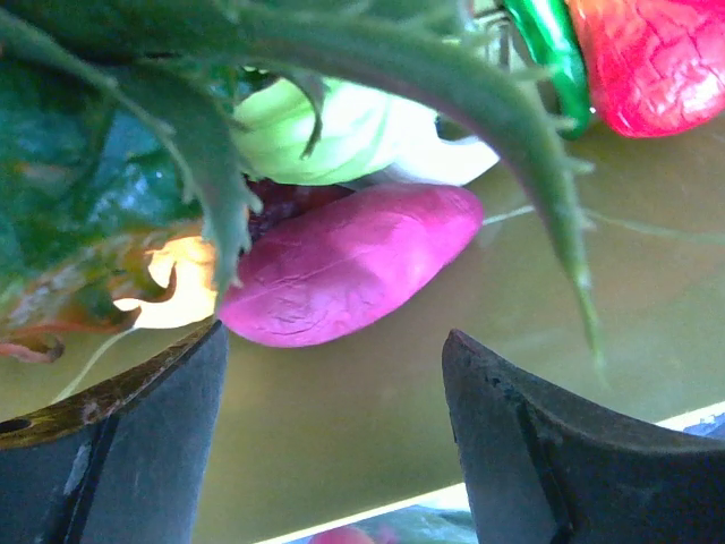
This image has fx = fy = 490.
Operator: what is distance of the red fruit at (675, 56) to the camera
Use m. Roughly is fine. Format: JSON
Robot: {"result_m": 0.16}
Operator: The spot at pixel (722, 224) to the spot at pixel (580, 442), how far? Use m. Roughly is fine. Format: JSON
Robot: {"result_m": 0.16}
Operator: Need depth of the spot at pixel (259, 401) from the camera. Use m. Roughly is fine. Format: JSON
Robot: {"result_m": 0.18}
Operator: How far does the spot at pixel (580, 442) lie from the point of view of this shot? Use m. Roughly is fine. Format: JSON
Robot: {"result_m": 0.07}
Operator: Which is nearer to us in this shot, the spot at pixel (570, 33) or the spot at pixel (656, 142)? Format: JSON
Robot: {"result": "spot at pixel (570, 33)"}
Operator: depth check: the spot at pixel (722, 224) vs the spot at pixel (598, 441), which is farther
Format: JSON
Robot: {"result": "spot at pixel (722, 224)"}
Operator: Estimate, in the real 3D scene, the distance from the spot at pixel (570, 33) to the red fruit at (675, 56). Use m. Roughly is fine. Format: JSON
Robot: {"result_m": 0.03}
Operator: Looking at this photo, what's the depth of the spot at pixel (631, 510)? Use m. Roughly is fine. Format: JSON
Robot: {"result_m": 0.05}
